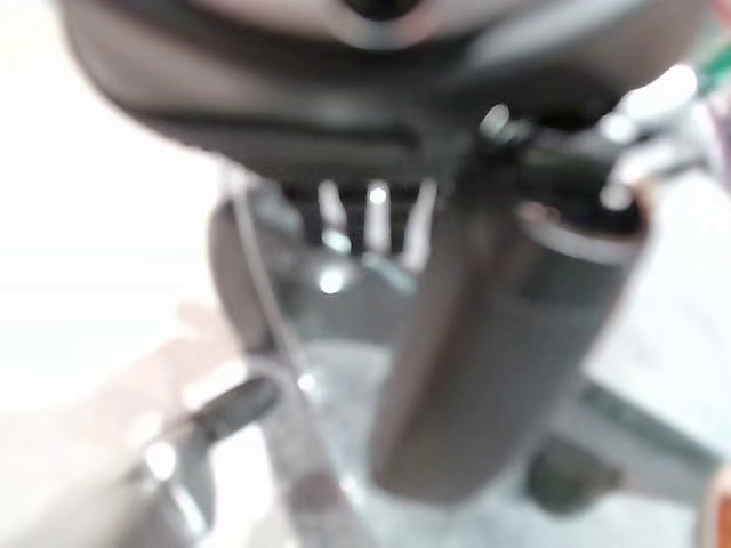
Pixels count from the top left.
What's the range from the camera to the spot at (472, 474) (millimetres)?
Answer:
Its depth is about 87 millimetres.
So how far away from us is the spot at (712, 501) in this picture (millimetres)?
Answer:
About 278 millimetres.
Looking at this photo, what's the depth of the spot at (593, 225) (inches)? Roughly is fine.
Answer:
Close to 2 inches.
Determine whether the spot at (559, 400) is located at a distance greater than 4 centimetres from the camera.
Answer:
Yes
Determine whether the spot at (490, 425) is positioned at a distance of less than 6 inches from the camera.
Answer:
Yes
